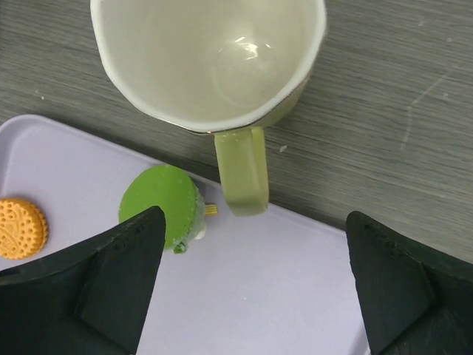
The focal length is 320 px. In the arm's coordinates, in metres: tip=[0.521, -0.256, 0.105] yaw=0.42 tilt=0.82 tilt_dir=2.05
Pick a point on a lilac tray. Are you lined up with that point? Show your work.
Lilac tray: at (273, 306)
Where the gripper would land if lowered straight down: (253, 217)
Offset right in the image ≈ 0.008 m
Offset up in the image ≈ -0.079 m
Image right, in the arm's axes = (cos(yaw), sin(yaw)) = (cos(0.42), sin(0.42)) = (0.913, 0.408)
Image up, in the arm's axes = (-sin(yaw), cos(yaw)) = (-0.408, 0.913)
Move = offset right × image right + offset up × image up = 0.008 × (0.913, 0.408) + (-0.079) × (-0.408, 0.913) = (0.040, -0.069) m
New position = tip + move = (0.521, -0.256) + (0.040, -0.069) = (0.561, -0.325) m
Length of the move = √(0.040² + (-0.069)²) = 0.080 m
Lined up (within 0.02 m)? 0.080 ≥ 0.02, so no
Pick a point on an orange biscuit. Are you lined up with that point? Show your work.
Orange biscuit: at (13, 225)
Where the gripper would land if lowered straight down: (253, 217)
Offset right in the image ≈ -0.187 m
Offset up in the image ≈ -0.022 m
Image right, in the arm's axes = (cos(yaw), sin(yaw)) = (cos(0.42), sin(0.42)) = (0.913, 0.408)
Image up, in the arm's axes = (-sin(yaw), cos(yaw)) = (-0.408, 0.913)
Move = offset right × image right + offset up × image up = -0.187 × (0.913, 0.408) + (-0.022) × (-0.408, 0.913) = (-0.162, -0.096) m
New position = tip + move = (0.521, -0.256) + (-0.162, -0.096) = (0.359, -0.352) m
Length of the move = √((-0.162)² + (-0.096)²) = 0.188 m
Lined up (within 0.02 m)? 0.188 ≥ 0.02, so no
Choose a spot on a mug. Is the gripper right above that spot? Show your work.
Mug: at (207, 61)
Where the gripper would land if lowered straight down: (253, 217)
Offset right in the image ≈ -0.035 m
Offset up in the image ≈ 0.091 m
Image right, in the arm's axes = (cos(yaw), sin(yaw)) = (cos(0.42), sin(0.42)) = (0.913, 0.408)
Image up, in the arm's axes = (-sin(yaw), cos(yaw)) = (-0.408, 0.913)
Move = offset right × image right + offset up × image up = -0.035 × (0.913, 0.408) + 0.091 × (-0.408, 0.913) = (-0.069, 0.069) m
New position = tip + move = (0.521, -0.256) + (-0.069, 0.069) = (0.452, -0.187) m
Length of the move = √((-0.069)² + 0.069²) = 0.098 m
Lined up (within 0.02 m)? 0.098 ≥ 0.02, so no
